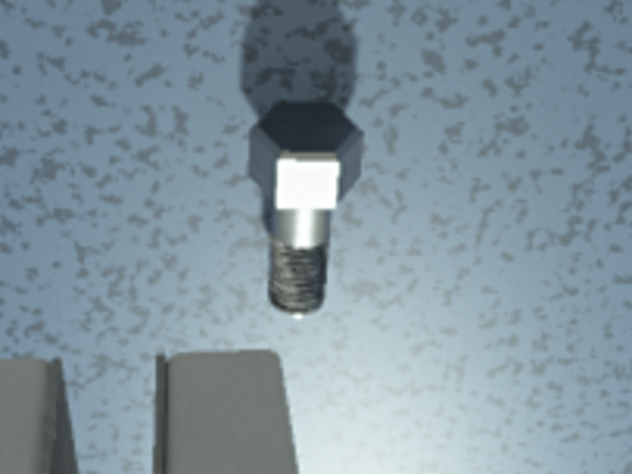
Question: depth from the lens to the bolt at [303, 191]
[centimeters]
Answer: 19.9cm

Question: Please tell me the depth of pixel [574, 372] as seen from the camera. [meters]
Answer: 0.239m

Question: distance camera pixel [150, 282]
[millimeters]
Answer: 224mm

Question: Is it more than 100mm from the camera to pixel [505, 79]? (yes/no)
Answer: Yes

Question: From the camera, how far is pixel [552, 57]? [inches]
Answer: 8.0in

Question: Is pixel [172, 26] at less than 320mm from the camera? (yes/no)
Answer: Yes

